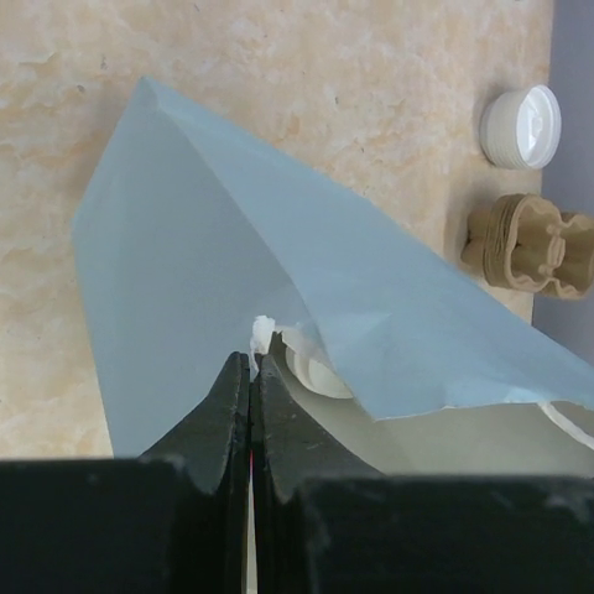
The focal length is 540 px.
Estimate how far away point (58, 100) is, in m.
0.37
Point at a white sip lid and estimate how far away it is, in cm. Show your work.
Position in the image: (521, 123)
Opposite edges: (520, 90), (520, 168)
Apparent size = 168 − 90 = 78 px
Real size ≈ 8.6 cm
Distance = focal length × real size ÷ apparent size = 540 × 8.6 ÷ 78 = 59.5 cm
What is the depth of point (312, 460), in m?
0.08
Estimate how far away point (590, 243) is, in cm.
66.7
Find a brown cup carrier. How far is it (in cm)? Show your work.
Position in the image: (532, 248)
Opposite edges: (524, 290), (541, 197)
Apparent size = √((541 − 524)² + (290 − 197)²) = 95 px
Real size ≈ 10.5 cm
Distance = focal length × real size ÷ apparent size = 540 × 10.5 ÷ 95 = 59.7 cm
